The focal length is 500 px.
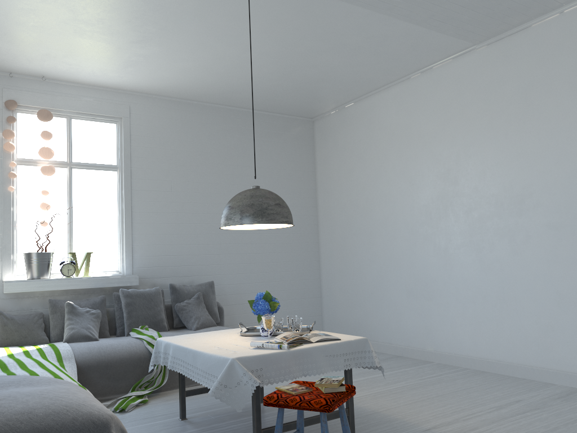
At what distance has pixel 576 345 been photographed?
4.76m

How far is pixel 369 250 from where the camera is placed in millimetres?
7203

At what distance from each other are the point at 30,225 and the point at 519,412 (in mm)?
5567

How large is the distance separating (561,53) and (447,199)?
1942 mm

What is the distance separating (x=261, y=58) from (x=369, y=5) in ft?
5.17

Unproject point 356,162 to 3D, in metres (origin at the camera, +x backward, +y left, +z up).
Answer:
(-7.44, -1.02, 0.94)

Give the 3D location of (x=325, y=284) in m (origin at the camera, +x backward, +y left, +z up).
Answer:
(-8.05, -0.60, -0.95)

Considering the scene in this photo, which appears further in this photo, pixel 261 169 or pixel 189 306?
pixel 261 169

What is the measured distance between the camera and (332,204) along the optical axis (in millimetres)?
7932

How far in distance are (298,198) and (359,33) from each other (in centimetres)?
329

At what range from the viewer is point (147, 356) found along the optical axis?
5.20 m

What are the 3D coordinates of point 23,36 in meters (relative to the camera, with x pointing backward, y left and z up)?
(-5.05, 2.68, 1.91)

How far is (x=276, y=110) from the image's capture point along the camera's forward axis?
783 cm

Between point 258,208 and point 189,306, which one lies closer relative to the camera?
point 258,208

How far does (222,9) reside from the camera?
467 cm

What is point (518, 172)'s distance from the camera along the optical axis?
5278mm

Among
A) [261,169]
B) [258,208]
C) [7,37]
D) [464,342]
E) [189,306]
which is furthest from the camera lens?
[261,169]

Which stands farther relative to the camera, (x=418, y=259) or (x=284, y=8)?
(x=418, y=259)

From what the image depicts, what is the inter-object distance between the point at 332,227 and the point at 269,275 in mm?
1264

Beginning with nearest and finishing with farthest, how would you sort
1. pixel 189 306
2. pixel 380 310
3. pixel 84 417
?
pixel 84 417, pixel 189 306, pixel 380 310

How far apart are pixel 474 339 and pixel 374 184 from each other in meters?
2.52

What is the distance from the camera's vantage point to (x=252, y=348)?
3493 mm

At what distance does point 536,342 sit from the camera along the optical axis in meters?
5.09
